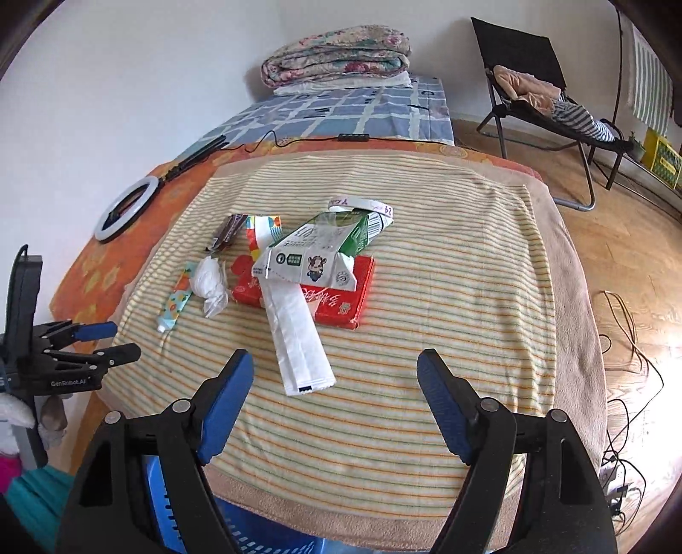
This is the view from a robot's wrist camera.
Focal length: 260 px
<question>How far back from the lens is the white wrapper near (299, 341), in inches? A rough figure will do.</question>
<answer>8 inches.</answer>
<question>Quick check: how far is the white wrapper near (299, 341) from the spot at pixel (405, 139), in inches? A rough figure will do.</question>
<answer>19 inches.</answer>
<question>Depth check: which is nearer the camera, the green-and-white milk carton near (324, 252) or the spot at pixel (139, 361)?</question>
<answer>The green-and-white milk carton near (324, 252).</answer>
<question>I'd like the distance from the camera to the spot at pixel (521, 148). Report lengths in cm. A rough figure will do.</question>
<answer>105 centimeters.</answer>
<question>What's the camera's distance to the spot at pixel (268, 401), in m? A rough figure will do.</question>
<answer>0.21 meters.</answer>
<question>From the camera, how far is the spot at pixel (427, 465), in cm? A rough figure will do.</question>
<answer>16 centimeters.</answer>
